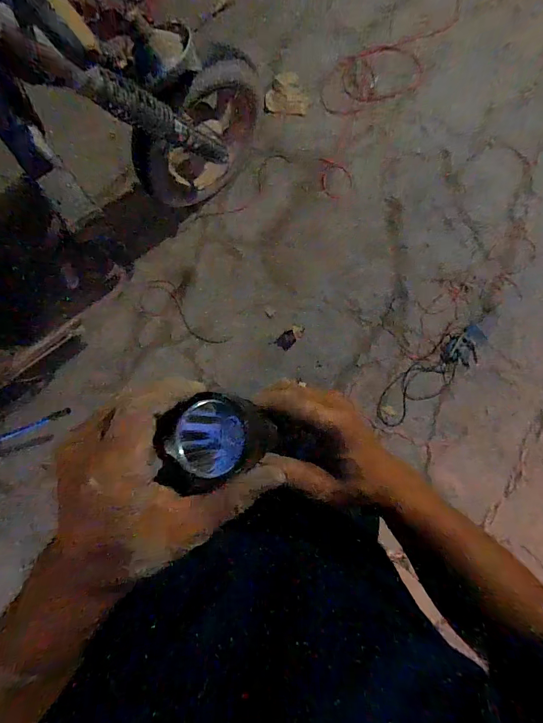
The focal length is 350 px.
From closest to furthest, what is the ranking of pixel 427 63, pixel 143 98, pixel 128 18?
1. pixel 128 18
2. pixel 143 98
3. pixel 427 63

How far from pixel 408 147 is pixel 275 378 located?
93.8cm

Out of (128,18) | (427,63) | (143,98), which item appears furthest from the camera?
(427,63)

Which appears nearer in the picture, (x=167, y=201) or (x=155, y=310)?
(x=167, y=201)

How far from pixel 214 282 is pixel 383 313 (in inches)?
24.43

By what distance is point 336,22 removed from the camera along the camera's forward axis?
44.30 inches

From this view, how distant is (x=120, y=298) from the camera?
1167mm

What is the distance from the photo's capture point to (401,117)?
3.914 ft

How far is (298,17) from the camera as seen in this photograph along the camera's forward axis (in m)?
1.13

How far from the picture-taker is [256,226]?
1290 mm

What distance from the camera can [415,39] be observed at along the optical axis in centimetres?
108.7

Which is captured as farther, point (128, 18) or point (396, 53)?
point (396, 53)

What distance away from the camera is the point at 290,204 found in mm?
1266

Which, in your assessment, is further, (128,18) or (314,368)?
(314,368)

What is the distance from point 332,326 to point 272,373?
0.28 meters

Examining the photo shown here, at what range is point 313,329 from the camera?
50.43 inches

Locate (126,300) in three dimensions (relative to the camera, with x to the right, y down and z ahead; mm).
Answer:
(-483, -205, 1184)

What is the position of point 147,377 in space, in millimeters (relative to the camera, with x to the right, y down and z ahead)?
(-445, 59, 1268)

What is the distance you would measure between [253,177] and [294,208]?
17.5 cm

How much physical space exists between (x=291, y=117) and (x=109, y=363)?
107.2 centimetres

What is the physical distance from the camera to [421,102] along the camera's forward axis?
1158 mm

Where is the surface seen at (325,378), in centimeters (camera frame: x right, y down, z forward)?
(19.1, 6.0, 124.8)

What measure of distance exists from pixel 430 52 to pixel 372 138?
264 mm
